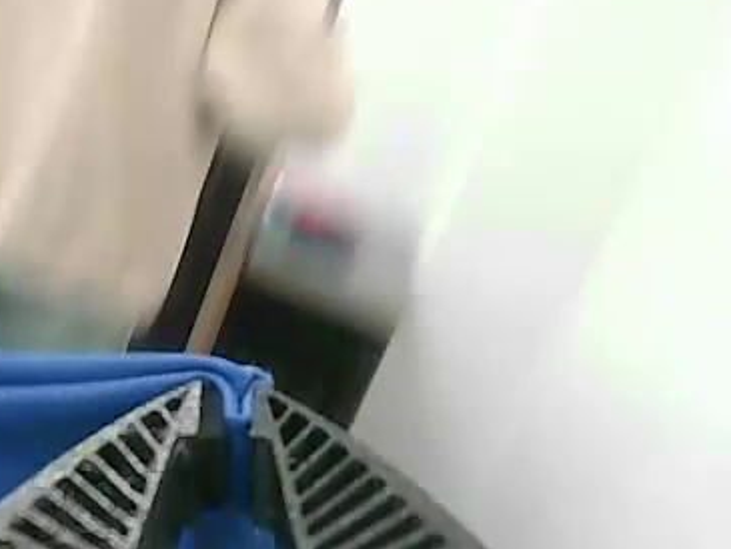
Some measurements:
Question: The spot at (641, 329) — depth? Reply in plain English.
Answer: Roughly 115.0 cm.

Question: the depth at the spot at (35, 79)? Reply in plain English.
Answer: I'd say 94.6 cm.

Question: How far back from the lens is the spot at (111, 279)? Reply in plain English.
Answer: Looks like 103.1 cm.

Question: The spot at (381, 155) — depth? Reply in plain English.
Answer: 182.4 cm or so.

